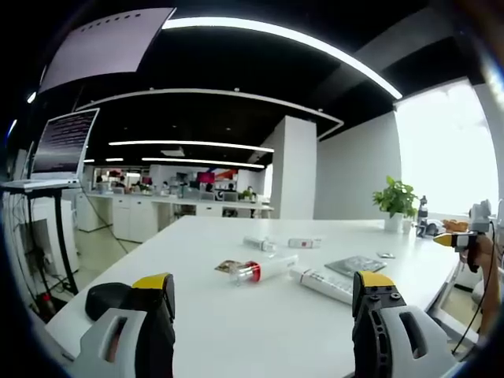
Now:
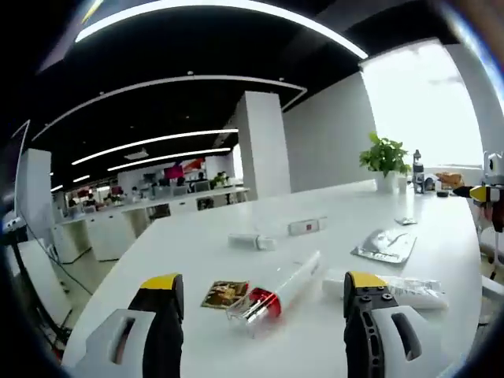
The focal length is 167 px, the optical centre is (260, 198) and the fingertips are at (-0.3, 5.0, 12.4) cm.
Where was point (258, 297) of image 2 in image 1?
[250, 265]
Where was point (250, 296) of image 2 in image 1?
[246, 264]
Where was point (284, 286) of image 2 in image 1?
[266, 264]
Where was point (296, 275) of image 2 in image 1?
[276, 262]
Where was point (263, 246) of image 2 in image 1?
[265, 249]
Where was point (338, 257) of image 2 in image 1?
[314, 265]
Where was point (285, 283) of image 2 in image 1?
[267, 263]
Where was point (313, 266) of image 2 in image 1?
[290, 262]
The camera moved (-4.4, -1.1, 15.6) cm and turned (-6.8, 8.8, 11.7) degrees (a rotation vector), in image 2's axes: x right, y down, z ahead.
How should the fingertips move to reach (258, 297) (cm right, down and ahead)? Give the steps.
In image 1: (250, 265)
Lens distortion: too large to triangulate
Depth ≈ 16.8 cm
Right of the camera ≈ -0.2 cm
Down from the camera ≈ 11.3 cm
Offset = (right, down, depth) − fingertips = (-0.2, 11.3, 16.8) − (-0.3, 5.0, 12.4) = (0.1, 6.3, 4.4) cm
Between the fingers? no
